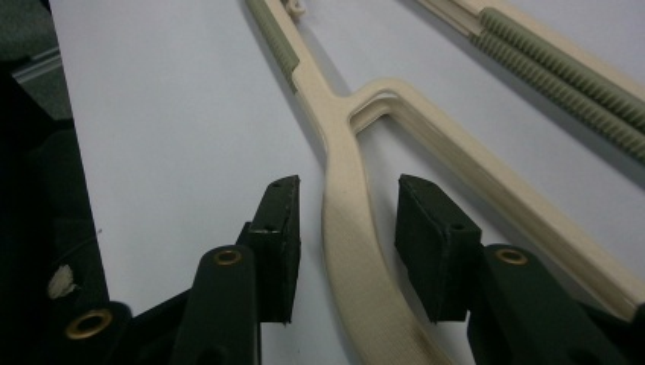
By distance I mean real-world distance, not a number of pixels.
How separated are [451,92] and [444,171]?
0.036 meters

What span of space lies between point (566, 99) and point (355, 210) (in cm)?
9.2

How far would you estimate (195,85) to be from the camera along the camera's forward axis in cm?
14.9

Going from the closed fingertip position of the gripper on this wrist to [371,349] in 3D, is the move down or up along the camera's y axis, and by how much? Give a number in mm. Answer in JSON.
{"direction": "down", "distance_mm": 40}

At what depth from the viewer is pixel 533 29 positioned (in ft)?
0.436

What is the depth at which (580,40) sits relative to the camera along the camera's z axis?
138mm

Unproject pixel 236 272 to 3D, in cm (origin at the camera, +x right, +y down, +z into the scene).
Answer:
(-1.6, 1.7, 6.2)

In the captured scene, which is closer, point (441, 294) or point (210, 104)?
point (441, 294)

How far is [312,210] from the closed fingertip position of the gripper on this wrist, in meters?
0.014

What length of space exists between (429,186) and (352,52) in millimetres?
87

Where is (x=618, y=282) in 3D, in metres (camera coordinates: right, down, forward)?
(0.069, 0.023, 0.076)

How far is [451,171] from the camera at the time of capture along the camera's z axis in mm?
121

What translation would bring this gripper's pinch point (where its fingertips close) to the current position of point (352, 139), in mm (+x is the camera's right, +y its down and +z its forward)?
(2, -22, 8)

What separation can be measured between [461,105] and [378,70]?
1.48 inches

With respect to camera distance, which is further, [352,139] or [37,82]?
[37,82]

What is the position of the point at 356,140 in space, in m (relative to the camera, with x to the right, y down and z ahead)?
(0.014, -0.016, 0.130)

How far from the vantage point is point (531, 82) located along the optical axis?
131 millimetres

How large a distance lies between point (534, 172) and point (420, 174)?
0.040 metres

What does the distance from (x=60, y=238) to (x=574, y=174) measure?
0.861 ft

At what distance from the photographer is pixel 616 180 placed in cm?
11.3

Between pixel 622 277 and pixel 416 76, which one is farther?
pixel 416 76

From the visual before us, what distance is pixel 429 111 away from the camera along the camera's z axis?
12.1 cm

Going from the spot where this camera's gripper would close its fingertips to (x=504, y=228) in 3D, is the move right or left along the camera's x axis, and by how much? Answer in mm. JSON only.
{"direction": "right", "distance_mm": 50}

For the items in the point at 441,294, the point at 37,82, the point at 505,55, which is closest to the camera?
the point at 441,294

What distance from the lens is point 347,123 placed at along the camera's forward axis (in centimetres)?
12.3

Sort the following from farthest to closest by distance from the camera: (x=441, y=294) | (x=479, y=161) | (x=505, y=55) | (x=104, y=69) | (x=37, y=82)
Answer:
(x=37, y=82), (x=104, y=69), (x=505, y=55), (x=479, y=161), (x=441, y=294)

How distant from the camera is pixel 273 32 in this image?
14.8 centimetres
